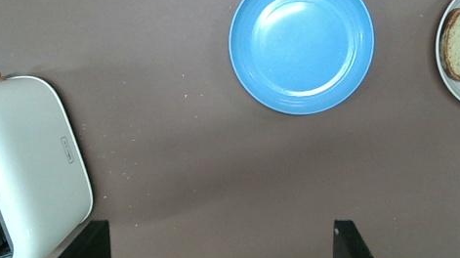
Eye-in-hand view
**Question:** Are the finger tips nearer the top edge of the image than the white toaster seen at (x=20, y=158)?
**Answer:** no

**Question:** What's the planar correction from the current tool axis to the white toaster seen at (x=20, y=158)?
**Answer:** left 24.3 centimeters / down 4.2 centimeters

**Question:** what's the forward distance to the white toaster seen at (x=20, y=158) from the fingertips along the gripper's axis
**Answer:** 24.9 centimeters

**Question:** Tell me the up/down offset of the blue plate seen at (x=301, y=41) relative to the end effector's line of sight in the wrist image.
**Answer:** up 9.0 centimeters

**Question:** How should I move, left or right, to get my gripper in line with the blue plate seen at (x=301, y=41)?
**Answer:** right

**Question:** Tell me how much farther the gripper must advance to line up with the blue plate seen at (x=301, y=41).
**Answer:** 37.7 centimeters

